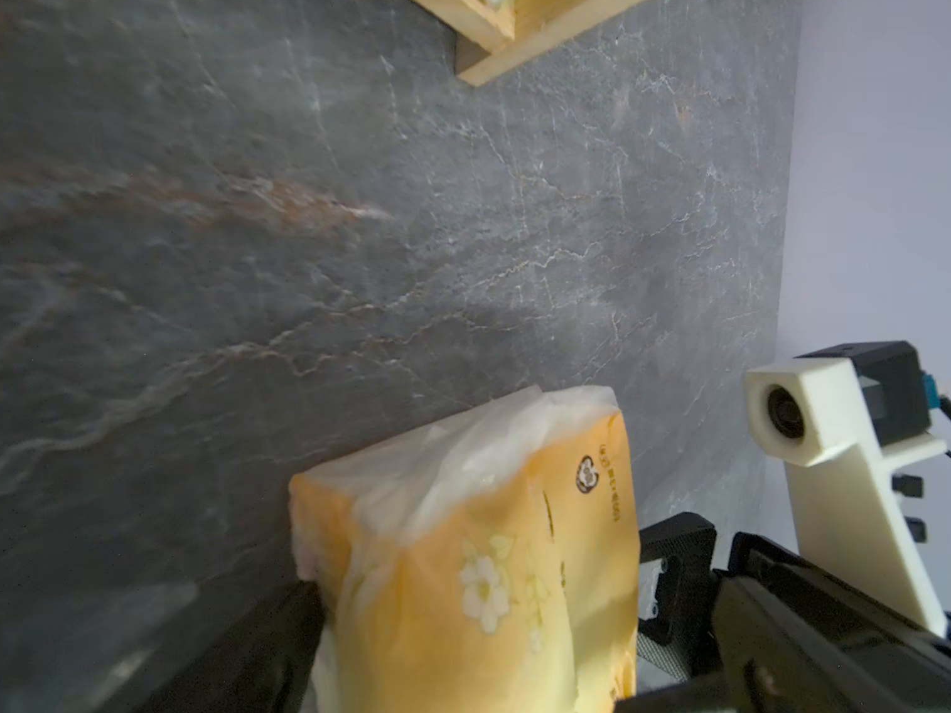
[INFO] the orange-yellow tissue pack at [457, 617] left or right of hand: Left.
